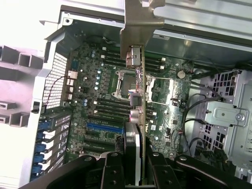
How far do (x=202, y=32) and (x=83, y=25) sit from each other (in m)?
0.200

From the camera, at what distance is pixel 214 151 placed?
0.354 meters

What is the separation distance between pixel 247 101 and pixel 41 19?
0.415m

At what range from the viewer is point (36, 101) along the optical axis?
0.806 ft

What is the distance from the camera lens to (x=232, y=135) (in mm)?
321

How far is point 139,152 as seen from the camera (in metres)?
0.119

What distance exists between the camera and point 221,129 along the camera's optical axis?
33.9cm

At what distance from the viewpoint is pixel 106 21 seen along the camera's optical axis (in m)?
0.243

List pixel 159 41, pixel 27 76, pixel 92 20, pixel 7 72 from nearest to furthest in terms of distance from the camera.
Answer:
pixel 92 20, pixel 159 41, pixel 7 72, pixel 27 76

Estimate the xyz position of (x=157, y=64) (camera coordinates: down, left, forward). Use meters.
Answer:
(-0.079, -0.080, 0.389)

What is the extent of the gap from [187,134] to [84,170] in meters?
0.372

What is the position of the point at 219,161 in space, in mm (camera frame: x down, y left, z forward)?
(135, -193, 317)

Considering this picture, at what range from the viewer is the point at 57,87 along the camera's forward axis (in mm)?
325

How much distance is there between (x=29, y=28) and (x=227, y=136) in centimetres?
54.7

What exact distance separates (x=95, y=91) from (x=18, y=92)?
0.209m

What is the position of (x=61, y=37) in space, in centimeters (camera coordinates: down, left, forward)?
(-9.9, 10.8, 25.8)

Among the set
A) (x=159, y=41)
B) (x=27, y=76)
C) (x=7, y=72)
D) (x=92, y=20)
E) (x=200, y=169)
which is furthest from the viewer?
(x=27, y=76)

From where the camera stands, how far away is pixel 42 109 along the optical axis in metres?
0.254

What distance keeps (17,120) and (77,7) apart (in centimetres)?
31.2

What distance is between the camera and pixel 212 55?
31.9 cm

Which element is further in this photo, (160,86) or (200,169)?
(160,86)

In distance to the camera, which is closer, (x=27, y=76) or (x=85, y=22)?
(x=85, y=22)

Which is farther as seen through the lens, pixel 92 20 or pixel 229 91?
pixel 229 91
